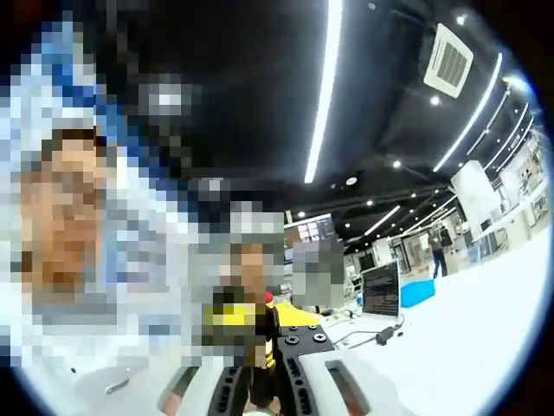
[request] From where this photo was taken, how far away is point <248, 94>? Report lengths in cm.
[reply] approximately 168 cm
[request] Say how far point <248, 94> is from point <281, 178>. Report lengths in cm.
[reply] approximately 151 cm
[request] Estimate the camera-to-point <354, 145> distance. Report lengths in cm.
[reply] approximately 250 cm
